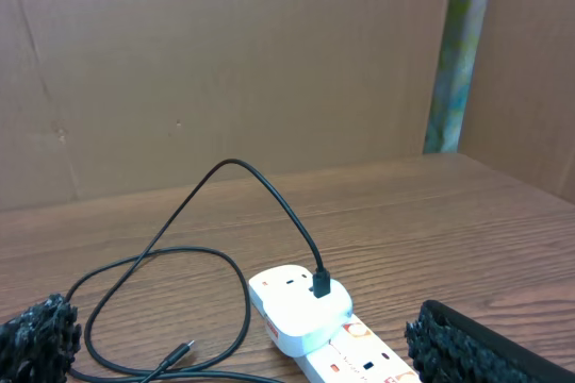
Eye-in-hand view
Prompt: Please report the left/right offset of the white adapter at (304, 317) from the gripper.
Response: 4.0 cm to the right.

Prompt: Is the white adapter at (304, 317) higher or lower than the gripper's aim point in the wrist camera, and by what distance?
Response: 12.8 cm down.

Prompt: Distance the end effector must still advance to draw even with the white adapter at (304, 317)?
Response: 12.9 cm.

